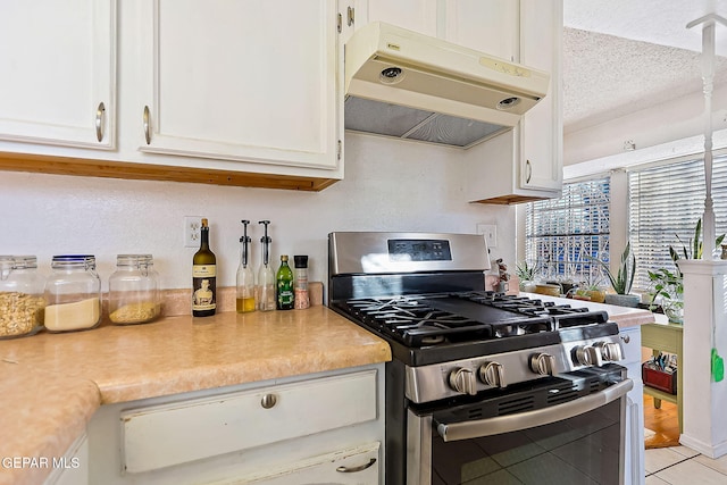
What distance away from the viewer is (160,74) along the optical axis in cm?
96

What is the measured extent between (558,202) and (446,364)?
4715mm

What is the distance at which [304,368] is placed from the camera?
0.78 m

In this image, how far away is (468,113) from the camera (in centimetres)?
135

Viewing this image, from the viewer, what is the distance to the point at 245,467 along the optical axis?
0.75 meters

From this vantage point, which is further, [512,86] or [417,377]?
[512,86]

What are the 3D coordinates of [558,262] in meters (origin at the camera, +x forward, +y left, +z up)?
(4.70, -2.70, -0.28)

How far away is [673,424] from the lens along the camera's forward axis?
225cm

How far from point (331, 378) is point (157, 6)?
3.66 ft

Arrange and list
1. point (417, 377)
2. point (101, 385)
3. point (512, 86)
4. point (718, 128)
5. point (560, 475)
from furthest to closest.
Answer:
1. point (718, 128)
2. point (512, 86)
3. point (560, 475)
4. point (417, 377)
5. point (101, 385)

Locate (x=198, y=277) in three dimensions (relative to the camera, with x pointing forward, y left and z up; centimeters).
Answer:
(120, 58, -12)

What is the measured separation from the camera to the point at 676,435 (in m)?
2.11

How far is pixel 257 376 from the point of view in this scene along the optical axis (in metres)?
0.74

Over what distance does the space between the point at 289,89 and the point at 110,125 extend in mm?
510

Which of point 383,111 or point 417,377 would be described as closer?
point 417,377

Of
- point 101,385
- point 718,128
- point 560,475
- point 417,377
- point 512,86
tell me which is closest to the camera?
point 101,385

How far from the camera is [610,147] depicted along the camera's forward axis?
358cm

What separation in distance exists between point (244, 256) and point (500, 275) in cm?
130

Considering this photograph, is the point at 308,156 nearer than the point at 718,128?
Yes

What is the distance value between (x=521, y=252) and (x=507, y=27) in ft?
14.2

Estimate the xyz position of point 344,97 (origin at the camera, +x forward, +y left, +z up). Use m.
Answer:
(1.19, 0.07, 0.51)

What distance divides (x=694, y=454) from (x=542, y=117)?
2107 millimetres

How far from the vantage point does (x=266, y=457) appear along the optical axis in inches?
30.2
